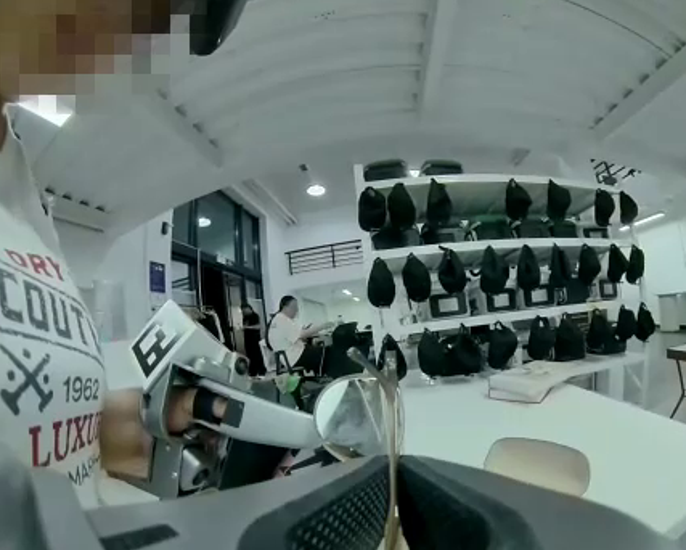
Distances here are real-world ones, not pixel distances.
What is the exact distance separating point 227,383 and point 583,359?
1934mm

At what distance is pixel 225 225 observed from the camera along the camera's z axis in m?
5.369

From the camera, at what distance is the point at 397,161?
1505mm

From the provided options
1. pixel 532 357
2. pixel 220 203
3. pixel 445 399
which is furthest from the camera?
pixel 220 203

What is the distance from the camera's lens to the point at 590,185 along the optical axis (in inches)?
44.21

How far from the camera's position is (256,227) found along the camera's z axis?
6.564m

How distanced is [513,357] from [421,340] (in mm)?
604

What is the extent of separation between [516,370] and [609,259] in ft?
4.188

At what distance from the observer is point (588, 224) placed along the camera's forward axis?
1.265m

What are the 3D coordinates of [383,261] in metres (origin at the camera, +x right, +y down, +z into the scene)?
(0.203, -0.074, 1.255)

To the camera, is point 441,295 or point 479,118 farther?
point 479,118

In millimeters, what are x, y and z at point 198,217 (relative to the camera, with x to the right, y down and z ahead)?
(-2717, -1135, 4525)

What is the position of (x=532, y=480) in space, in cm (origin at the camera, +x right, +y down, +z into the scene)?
(26.5, 28.9, 19.8)

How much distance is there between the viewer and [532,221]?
133.0 cm

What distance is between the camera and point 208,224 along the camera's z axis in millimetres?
4786

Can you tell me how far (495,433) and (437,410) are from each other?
226 mm

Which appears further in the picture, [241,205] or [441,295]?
[241,205]

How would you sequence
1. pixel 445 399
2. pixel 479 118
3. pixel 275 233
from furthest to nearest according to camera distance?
1. pixel 275 233
2. pixel 479 118
3. pixel 445 399

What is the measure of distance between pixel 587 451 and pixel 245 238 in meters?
6.591

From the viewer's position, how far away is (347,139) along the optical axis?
2084 millimetres

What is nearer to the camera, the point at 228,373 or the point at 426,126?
the point at 228,373

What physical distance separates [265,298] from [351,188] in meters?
3.459

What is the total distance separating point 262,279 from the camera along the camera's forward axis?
634.6cm
